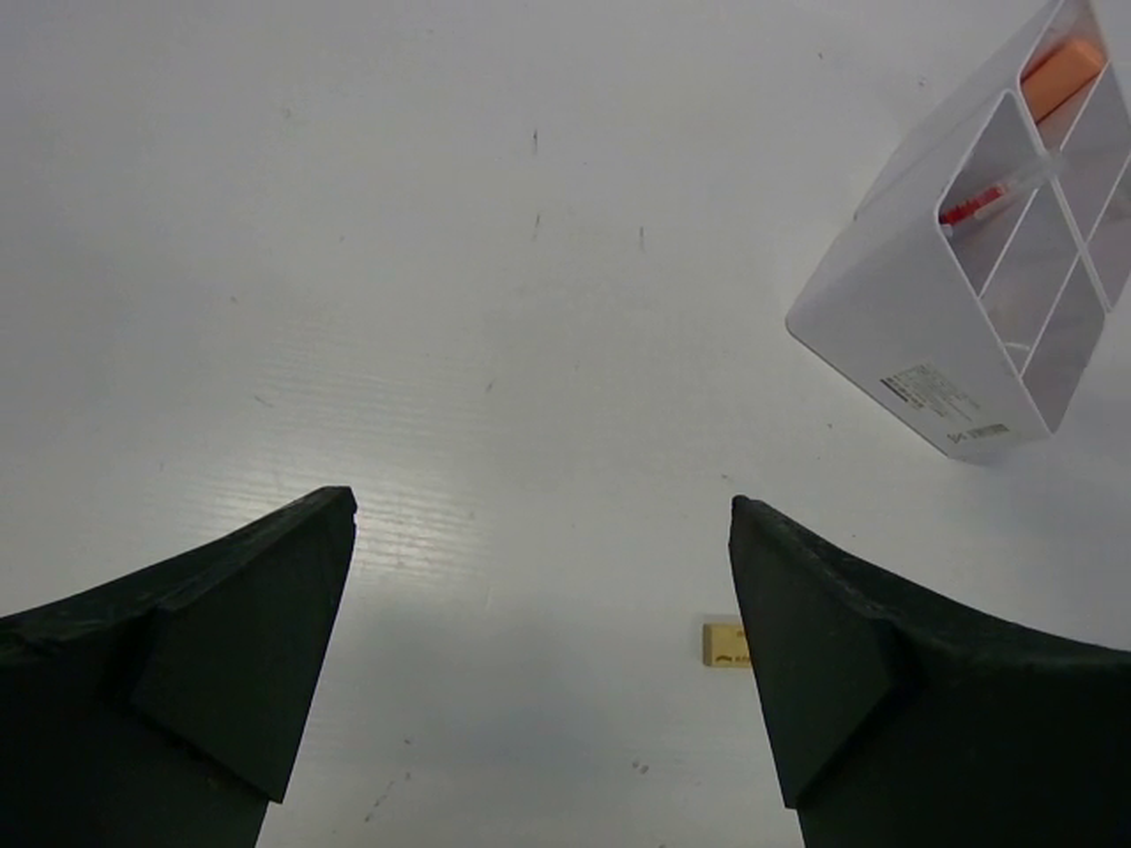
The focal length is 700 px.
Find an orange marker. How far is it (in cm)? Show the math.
Pixel: (1062, 71)
Edges: (1047, 59), (1074, 92)
Size in pixels = √((1074 - 1047)² + (92 - 59)²) = 43 px
Real size ≈ 2.4 cm
Distance from the camera = focal length × real size / size in pixels = 700 × 2.4 / 43 = 39.1 cm
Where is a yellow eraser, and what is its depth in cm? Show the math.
Pixel: (723, 642)
Edges: (726, 620), (726, 668)
Size in pixels = 668 - 620 = 48 px
Real size ≈ 2.4 cm
Distance from the camera = focal length × real size / size in pixels = 700 × 2.4 / 48 = 35.0 cm
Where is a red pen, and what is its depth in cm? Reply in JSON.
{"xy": [983, 204], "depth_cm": 35.7}
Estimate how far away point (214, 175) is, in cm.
36.8
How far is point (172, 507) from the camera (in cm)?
32.9
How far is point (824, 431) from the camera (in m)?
0.416
